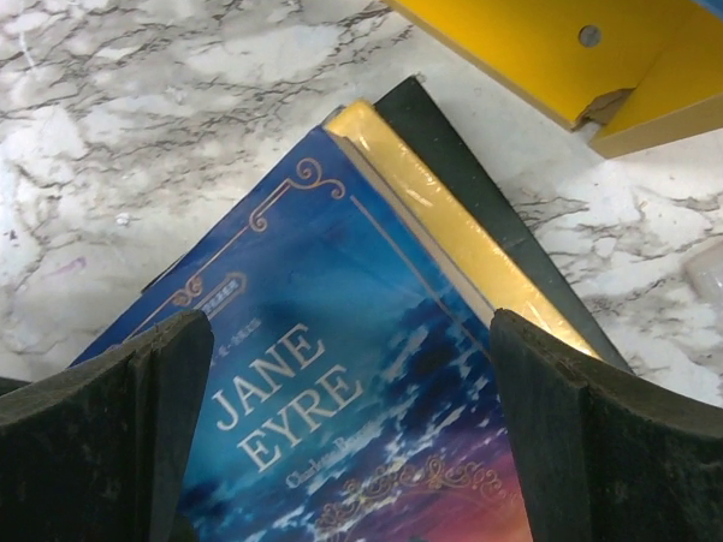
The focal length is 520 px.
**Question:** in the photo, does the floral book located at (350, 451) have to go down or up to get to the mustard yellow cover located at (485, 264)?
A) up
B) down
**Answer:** A)

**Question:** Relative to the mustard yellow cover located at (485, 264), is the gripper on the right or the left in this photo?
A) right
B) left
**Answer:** B)

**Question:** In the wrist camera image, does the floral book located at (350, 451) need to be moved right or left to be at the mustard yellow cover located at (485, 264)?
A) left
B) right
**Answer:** B)

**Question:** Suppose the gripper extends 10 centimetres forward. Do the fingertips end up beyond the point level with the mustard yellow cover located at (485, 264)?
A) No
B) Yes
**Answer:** B)

